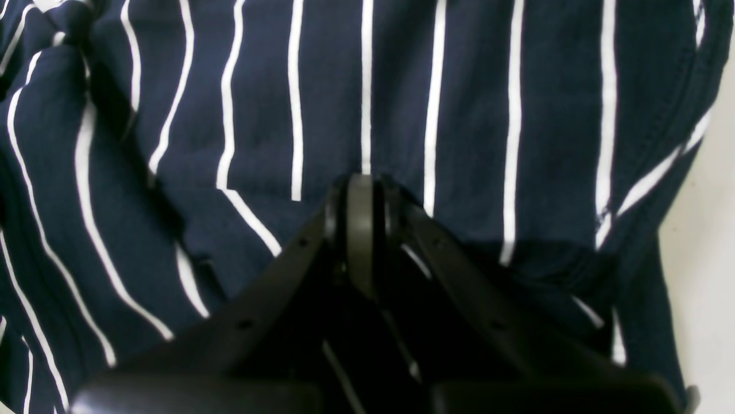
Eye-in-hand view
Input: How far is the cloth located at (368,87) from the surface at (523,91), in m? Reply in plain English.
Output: The vector from the cloth located at (368,87) to the surface at (523,91) has a length of 0.050 metres.
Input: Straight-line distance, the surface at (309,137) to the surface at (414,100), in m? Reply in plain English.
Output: Taking depth into account, the surface at (309,137) and the surface at (414,100) are 0.040 metres apart.
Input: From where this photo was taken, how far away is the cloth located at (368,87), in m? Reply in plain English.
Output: The distance between the lens and the cloth located at (368,87) is 0.109 metres.
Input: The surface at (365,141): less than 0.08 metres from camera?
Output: nope
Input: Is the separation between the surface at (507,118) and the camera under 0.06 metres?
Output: nope
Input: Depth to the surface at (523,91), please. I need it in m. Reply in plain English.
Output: The surface at (523,91) is at a depth of 0.098 metres.
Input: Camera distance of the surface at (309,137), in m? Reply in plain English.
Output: The surface at (309,137) is at a depth of 0.117 metres.
